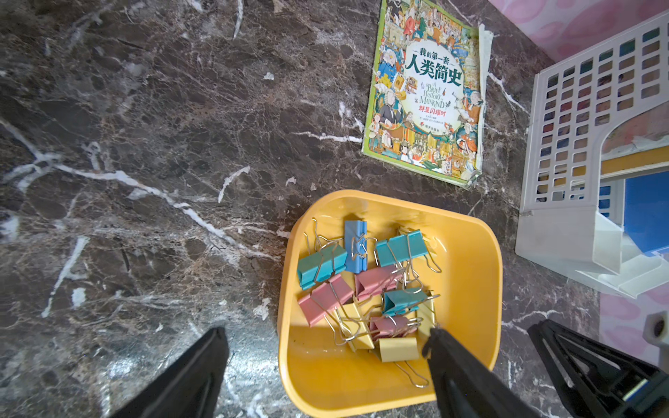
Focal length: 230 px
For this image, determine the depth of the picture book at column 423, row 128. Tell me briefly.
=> Its depth is about 30.7 centimetres.
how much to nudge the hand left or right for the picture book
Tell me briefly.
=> 12.8 centimetres right, more or less.
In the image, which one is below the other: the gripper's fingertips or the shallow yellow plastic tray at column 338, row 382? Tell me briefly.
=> In the image, the shallow yellow plastic tray at column 338, row 382 is below the gripper's fingertips.
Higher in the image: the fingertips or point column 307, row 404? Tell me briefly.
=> In the image, the fingertips appear higher than point column 307, row 404.
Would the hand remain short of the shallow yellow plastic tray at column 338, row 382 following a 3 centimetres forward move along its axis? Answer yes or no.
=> Yes.
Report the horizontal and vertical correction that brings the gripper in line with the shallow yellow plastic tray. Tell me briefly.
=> You'd go 1.0 centimetres right and 12.8 centimetres down.
